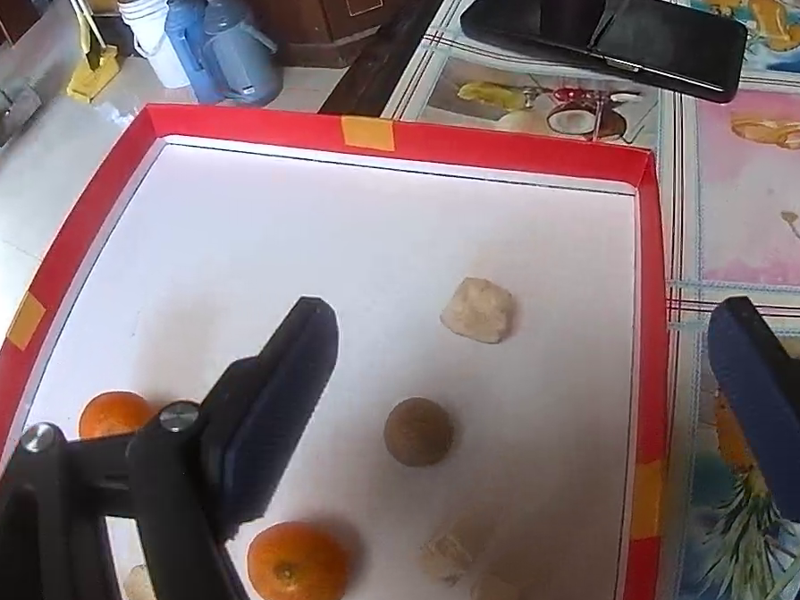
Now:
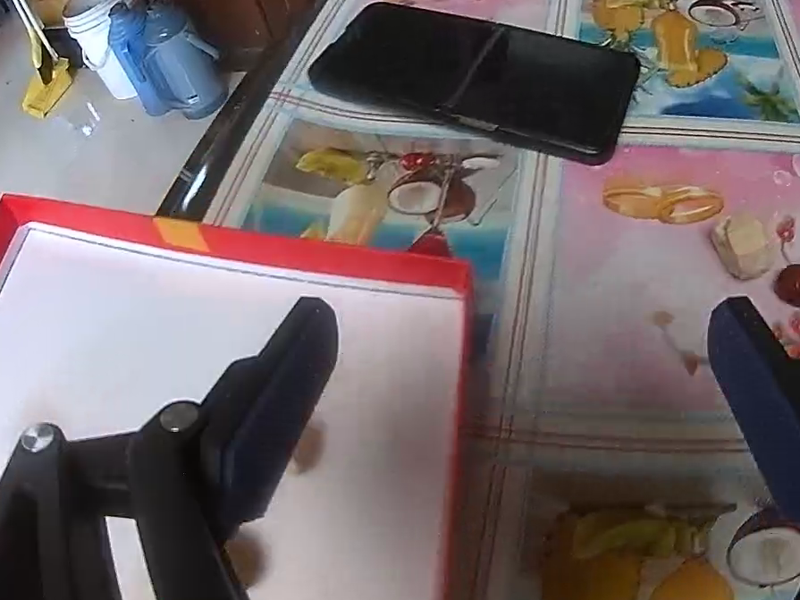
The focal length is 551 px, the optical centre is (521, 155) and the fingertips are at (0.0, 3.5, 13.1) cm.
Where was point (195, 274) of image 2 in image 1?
[370, 178]
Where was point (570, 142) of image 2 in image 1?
[702, 81]
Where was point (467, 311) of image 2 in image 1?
[649, 195]
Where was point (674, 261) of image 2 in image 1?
[793, 174]
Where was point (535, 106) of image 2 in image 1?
[669, 54]
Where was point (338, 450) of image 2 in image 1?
[531, 318]
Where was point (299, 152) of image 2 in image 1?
[459, 84]
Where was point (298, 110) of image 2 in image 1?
[452, 50]
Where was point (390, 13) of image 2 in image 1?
out of view
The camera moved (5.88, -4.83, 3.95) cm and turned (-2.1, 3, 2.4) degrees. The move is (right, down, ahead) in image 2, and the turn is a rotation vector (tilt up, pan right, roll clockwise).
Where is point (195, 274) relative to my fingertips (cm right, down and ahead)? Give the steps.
Same point in image 1: (370, 178)
Lens distortion: too large to triangulate
Depth by eye: about 20.4 cm
Right of the camera: about -14.1 cm
Down from the camera: about 5.2 cm
Offset = (right, down, depth) - fingertips = (-14.1, 5.2, 20.4) - (0.0, 3.5, 13.1) = (-14.1, 1.7, 7.3) cm
Would the fingertips close on that exact spot? no
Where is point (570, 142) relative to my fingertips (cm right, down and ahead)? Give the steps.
Same point in image 1: (702, 81)
Lens distortion: too large to triangulate
Depth by eye: about 25.2 cm
Right of the camera = (x - centre x) * depth / focal length = (570 - 521) * 25.2 / 551 = 2.2 cm
Down from the camera = (y - centre y) * depth / focal length = (142 - 155) * 25.2 / 551 = -0.6 cm
Offset = (right, down, depth) - fingertips = (2.2, -0.6, 25.2) - (0.0, 3.5, 13.1) = (2.2, -4.1, 12.1) cm
Would the fingertips close on that exact spot? no
